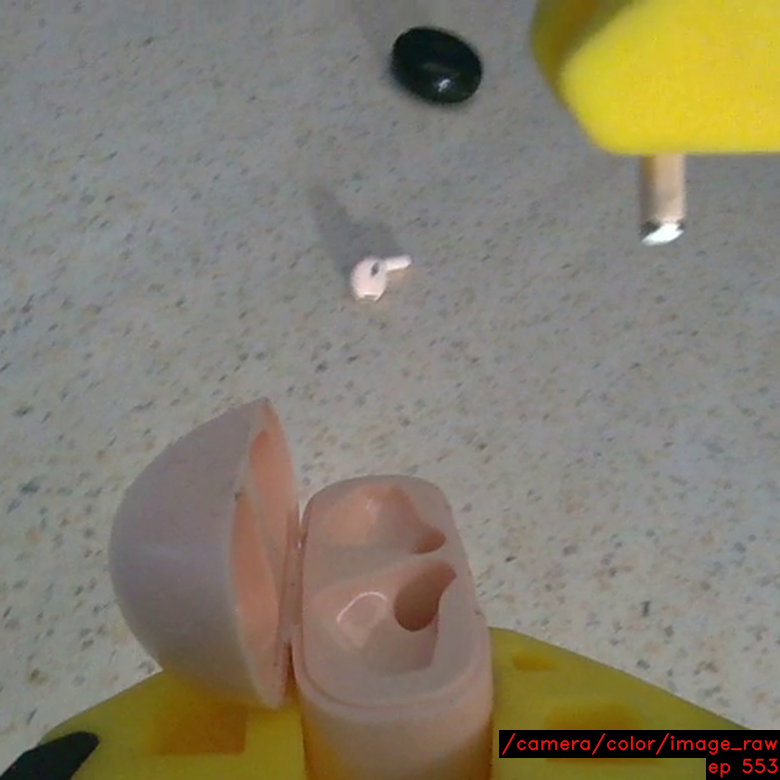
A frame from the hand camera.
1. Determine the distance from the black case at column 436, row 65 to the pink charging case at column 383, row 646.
About 0.333 metres.
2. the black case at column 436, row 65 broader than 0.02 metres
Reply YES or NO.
YES
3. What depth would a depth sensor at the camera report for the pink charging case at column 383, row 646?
Roughly 0.073 metres from the viewpoint.
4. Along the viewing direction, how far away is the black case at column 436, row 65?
Estimated at 0.337 metres.
